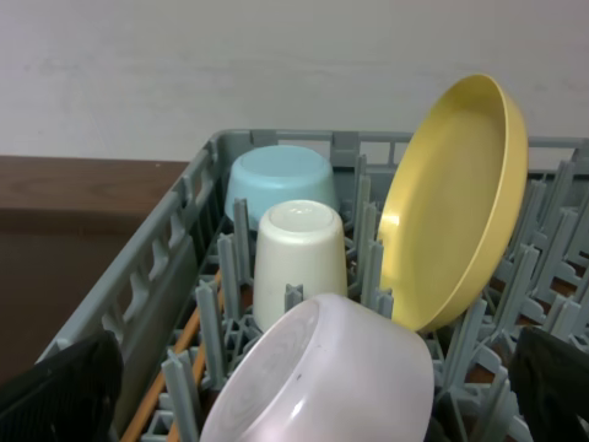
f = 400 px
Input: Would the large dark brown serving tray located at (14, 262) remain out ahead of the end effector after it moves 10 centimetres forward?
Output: Yes.
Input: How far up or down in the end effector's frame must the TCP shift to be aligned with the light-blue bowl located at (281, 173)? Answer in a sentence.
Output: In the tool frame, the vertical correction needed to align with the light-blue bowl located at (281, 173) is 4.3 centimetres down.
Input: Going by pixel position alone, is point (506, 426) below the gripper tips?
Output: Yes.
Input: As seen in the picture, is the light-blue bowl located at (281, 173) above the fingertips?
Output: Yes.
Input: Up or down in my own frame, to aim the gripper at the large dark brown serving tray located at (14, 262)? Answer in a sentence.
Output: In the tool frame, the vertical direction toward the large dark brown serving tray located at (14, 262) is down.
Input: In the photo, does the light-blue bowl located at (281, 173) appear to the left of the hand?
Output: Yes.
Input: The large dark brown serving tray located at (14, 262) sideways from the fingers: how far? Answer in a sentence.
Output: Laterally, the large dark brown serving tray located at (14, 262) lies away from the gripper tips by 30.3 centimetres left.
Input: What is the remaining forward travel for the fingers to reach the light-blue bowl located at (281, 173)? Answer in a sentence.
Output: Along where the gripper points, the separation between its tips and the light-blue bowl located at (281, 173) is 27.8 centimetres.
